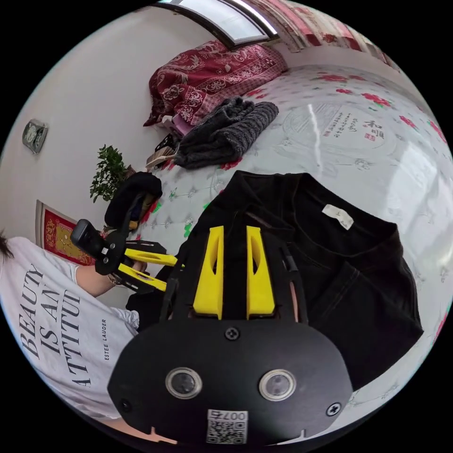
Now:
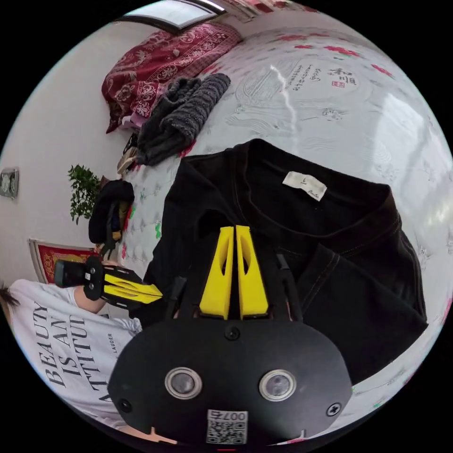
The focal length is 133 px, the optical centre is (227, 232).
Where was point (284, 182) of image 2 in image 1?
[323, 211]
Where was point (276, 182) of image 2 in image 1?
[313, 209]
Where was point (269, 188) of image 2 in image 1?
[307, 213]
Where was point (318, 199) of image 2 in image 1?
[347, 228]
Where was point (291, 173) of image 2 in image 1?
[329, 205]
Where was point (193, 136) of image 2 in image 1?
[241, 153]
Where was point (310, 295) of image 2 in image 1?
[333, 301]
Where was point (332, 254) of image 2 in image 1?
[354, 269]
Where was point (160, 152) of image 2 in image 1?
[203, 159]
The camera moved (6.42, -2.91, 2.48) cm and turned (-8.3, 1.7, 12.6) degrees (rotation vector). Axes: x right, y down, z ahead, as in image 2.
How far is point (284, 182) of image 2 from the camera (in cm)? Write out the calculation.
Match in image 1: (323, 211)
Lens distortion: too large to triangulate
Estimated depth: about 15.4 cm
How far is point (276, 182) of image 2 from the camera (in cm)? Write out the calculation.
Match in image 1: (313, 209)
Lens distortion: too large to triangulate
Estimated depth: about 16.1 cm
